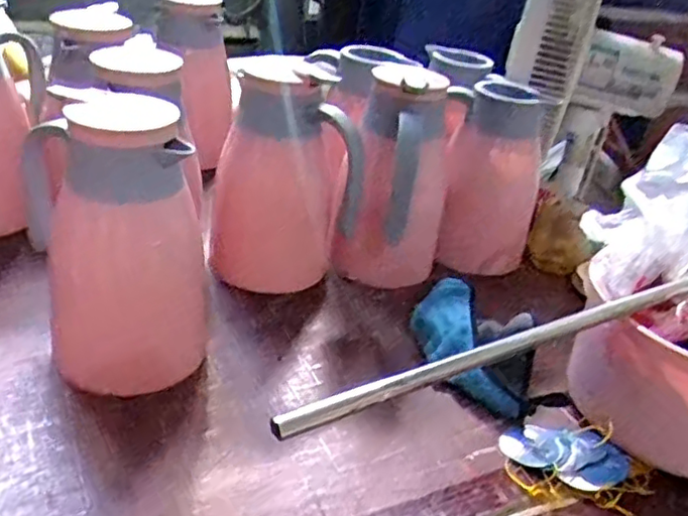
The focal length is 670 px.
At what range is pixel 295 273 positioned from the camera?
2.801 feet

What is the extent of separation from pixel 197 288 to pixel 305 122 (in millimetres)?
233

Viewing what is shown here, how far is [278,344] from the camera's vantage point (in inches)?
27.76

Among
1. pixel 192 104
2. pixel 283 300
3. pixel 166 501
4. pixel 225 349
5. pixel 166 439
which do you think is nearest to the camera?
pixel 166 501

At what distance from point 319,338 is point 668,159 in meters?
1.777

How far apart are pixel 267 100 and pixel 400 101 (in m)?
0.142

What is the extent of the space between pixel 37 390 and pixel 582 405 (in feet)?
1.680

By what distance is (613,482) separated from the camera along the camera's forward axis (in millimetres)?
579

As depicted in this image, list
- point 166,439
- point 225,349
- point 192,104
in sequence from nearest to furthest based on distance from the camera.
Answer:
point 166,439 < point 225,349 < point 192,104

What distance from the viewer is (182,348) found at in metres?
0.618

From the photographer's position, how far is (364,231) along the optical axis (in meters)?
0.805

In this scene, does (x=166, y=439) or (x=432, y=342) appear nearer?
(x=166, y=439)

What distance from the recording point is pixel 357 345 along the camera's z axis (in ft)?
2.363

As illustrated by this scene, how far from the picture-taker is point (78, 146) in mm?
527

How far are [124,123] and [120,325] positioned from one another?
176 millimetres

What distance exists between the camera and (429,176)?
798 millimetres

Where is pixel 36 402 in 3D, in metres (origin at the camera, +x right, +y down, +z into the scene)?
(-0.267, 0.126, 0.581)

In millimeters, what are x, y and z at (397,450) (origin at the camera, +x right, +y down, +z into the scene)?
(48, 171, 591)

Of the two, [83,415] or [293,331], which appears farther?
[293,331]

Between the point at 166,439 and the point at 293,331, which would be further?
the point at 293,331

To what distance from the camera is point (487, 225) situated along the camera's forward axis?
0.981 metres

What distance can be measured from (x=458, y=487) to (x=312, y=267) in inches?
14.81

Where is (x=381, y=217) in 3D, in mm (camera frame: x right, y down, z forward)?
(44, -47, 775)
